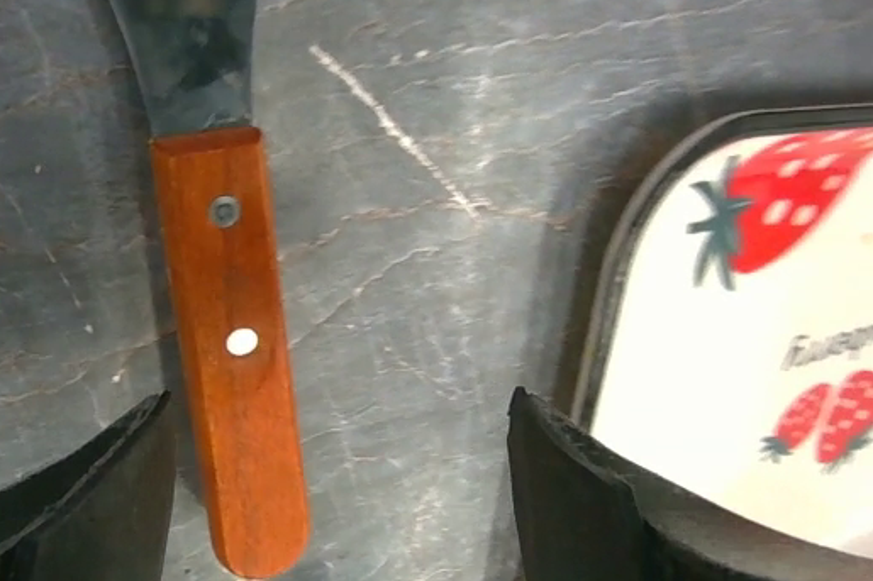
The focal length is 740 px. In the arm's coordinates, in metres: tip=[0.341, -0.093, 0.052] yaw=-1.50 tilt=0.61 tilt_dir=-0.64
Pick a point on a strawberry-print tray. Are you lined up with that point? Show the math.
Strawberry-print tray: pixel (826, 326)
Going straight down, the gripper lands at: (298, 354)
Error right in the image ≈ 0.238 m
Error up in the image ≈ -0.048 m (measured in the arm's xy plane; from this camera angle, the point appears above the landing spot)
Image right, in the arm's axes = (cos(yaw), sin(yaw)) = (cos(-1.50), sin(-1.50)) = (0.071, -0.997)
Image up, in the arm's axes = (-sin(yaw), cos(yaw)) = (0.997, 0.071)
Move = error right × image right + error up × image up = 0.238 × (0.071, -0.997) + (-0.048) × (0.997, 0.071) = (-0.031, -0.241) m
Goal = tip + move = (0.341, -0.093) + (-0.031, -0.241) = (0.310, -0.334) m
Length of the move = √((-0.031)² + (-0.241)²) = 0.243 m
Lined up (within 0.02 m)? 0.243 ≥ 0.02, so no
